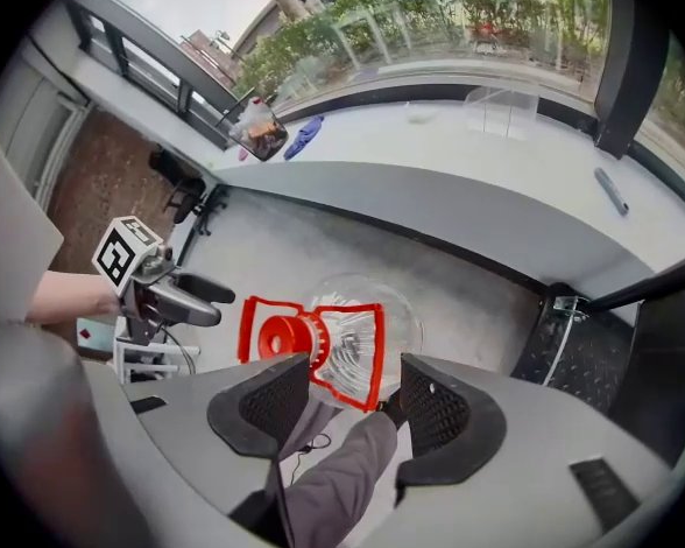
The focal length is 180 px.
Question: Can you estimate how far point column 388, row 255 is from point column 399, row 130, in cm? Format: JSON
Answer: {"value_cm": 43.8}

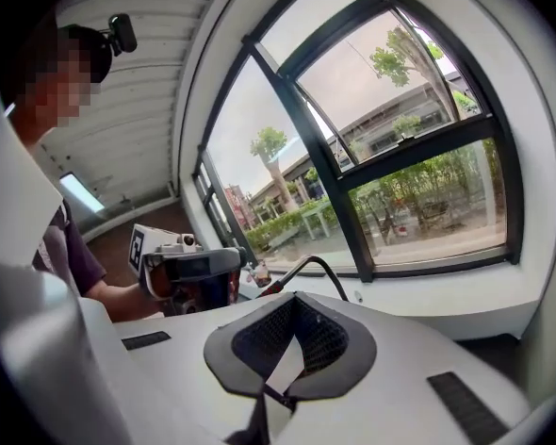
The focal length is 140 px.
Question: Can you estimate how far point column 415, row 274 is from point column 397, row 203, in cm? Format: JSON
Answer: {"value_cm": 43.6}

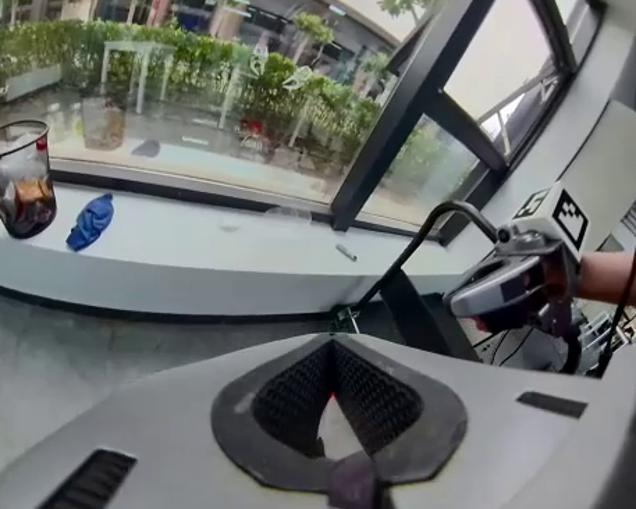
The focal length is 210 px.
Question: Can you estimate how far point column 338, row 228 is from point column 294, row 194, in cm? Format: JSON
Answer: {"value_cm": 25.0}

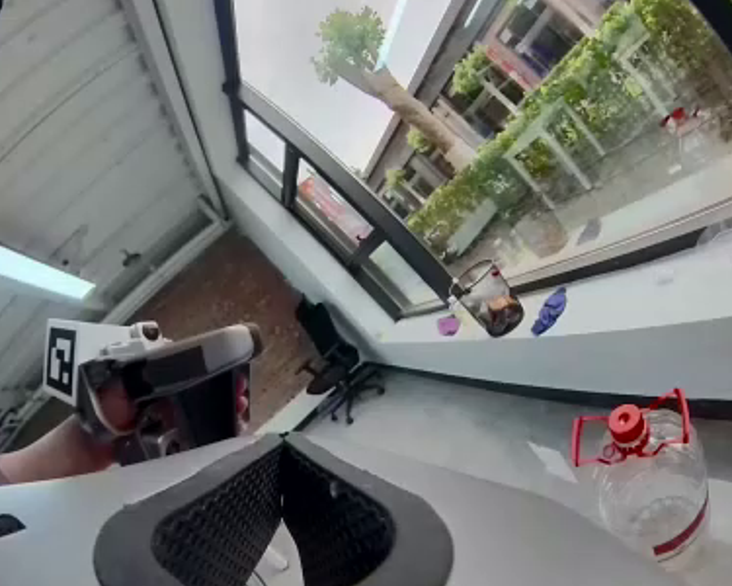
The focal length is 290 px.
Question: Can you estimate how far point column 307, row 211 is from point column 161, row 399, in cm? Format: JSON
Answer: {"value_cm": 252.0}

